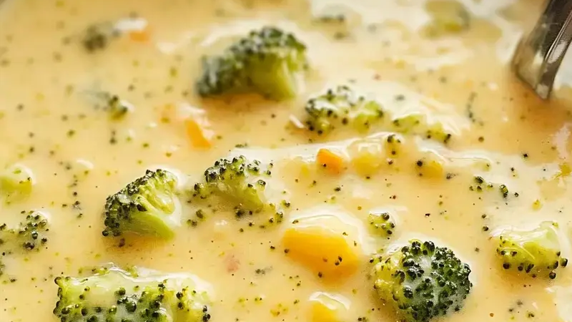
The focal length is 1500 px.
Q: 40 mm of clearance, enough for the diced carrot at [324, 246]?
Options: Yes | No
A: Yes
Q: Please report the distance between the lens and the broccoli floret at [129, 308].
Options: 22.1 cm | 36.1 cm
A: 36.1 cm
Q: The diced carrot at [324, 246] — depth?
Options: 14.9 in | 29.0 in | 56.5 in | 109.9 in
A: 14.9 in
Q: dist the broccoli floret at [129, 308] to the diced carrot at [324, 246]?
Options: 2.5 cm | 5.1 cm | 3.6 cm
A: 5.1 cm
